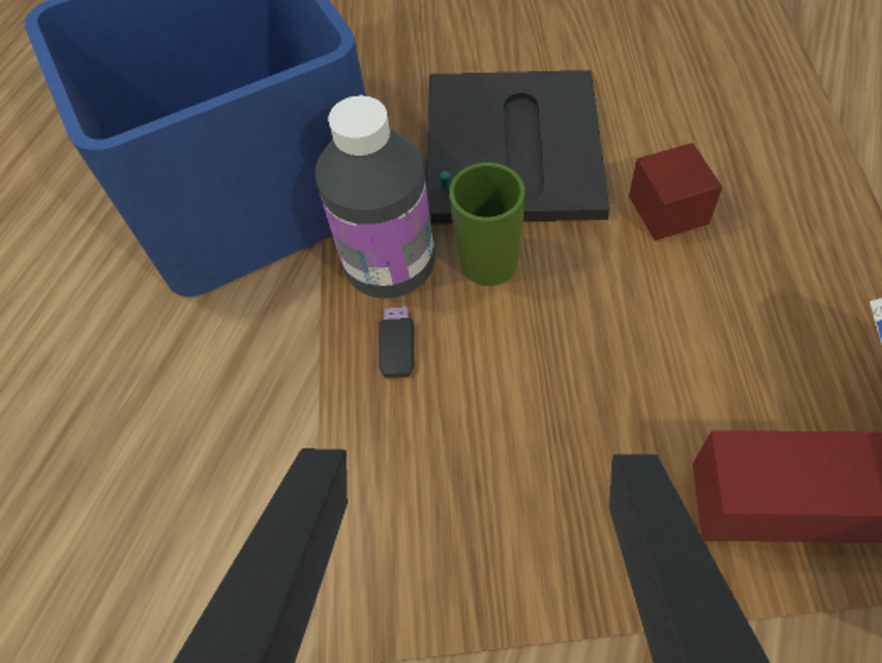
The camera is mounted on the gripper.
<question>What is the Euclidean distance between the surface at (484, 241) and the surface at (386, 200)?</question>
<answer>6.5 cm</answer>
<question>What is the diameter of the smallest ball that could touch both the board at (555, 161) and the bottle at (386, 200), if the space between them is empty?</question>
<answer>0.7 cm</answer>
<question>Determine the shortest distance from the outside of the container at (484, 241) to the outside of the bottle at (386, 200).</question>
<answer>1.4 cm</answer>
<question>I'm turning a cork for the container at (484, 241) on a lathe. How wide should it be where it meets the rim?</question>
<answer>3.8 cm</answer>
